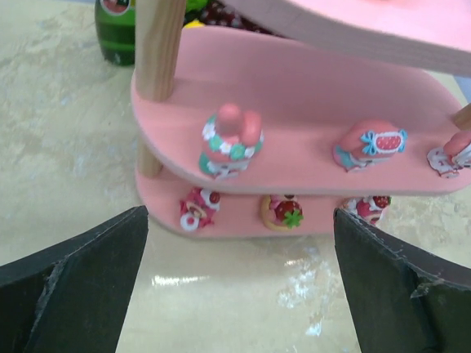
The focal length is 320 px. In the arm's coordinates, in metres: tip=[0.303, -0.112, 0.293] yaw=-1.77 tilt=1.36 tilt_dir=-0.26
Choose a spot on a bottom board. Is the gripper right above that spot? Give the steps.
Bottom board: at (237, 220)
Where the gripper would land: (177, 290)
Gap right in the image ≈ 0.064 m
Gap up in the image ≈ 0.085 m
Image right, in the arm's axes = (cos(yaw), sin(yaw)) = (cos(-1.77), sin(-1.77)) = (-0.198, -0.980)
Image up, in the arm's axes = (-sin(yaw), cos(yaw)) = (0.980, -0.198)
Move = gap right × image right + gap up × image up = 0.064 × (-0.198, -0.980) + 0.085 × (0.980, -0.198) = (0.071, -0.080) m
Goal = tip + move = (0.303, -0.112) + (0.071, -0.080) = (0.374, -0.192) m
Distance to move = √(0.071² + (-0.080)²) = 0.107 m
Lined up (within 0.02 m)? 0.107 ≥ 0.02, so no
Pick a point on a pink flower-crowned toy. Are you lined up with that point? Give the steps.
Pink flower-crowned toy: at (201, 203)
Where the gripper would land: (177, 290)
Gap right in the image ≈ 0.008 m
Gap up in the image ≈ 0.081 m
Image right, in the arm's axes = (cos(yaw), sin(yaw)) = (cos(-1.77), sin(-1.77)) = (-0.198, -0.980)
Image up, in the arm's axes = (-sin(yaw), cos(yaw)) = (0.980, -0.198)
Move = gap right × image right + gap up × image up = 0.008 × (-0.198, -0.980) + 0.081 × (0.980, -0.198) = (0.078, -0.024) m
Goal = tip + move = (0.303, -0.112) + (0.078, -0.024) = (0.381, -0.136) m
Distance to move = √(0.078² + (-0.024)²) = 0.082 m
Lined up (within 0.02 m)? 0.082 ≥ 0.02, so no
